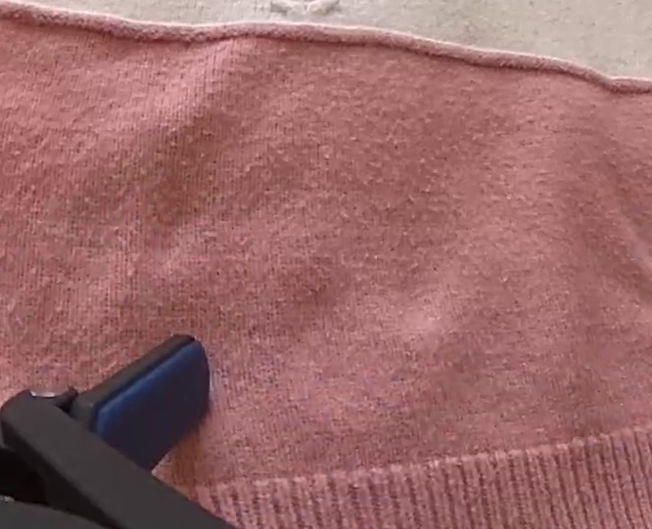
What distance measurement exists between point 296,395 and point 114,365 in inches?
1.61

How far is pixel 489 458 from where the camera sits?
0.544 feet

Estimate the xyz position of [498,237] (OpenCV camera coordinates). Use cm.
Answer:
(4.7, -0.7, 19.7)

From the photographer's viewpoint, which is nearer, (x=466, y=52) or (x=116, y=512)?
(x=116, y=512)

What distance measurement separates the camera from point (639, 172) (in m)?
0.224

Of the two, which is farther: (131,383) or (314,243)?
(314,243)

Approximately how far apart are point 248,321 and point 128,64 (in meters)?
0.078

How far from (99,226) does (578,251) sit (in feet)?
0.424

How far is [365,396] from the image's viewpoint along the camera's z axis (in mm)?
166

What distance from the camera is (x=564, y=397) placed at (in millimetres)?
177

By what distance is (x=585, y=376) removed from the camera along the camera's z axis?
18.1 centimetres

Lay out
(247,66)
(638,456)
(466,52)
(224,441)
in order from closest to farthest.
(224,441)
(638,456)
(247,66)
(466,52)

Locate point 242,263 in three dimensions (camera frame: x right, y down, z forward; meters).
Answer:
(-0.020, 0.000, 0.175)

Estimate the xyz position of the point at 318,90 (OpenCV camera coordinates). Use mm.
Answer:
(-3, -48, 201)

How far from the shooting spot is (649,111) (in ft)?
0.778

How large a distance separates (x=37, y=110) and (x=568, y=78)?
0.551 feet

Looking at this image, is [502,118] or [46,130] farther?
[502,118]

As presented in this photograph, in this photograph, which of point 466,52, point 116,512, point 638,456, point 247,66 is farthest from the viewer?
point 466,52

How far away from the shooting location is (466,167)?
0.675 feet

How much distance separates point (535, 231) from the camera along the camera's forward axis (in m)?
0.198

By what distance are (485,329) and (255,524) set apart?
7.7cm

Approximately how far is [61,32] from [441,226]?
0.386ft

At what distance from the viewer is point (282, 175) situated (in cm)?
18.7
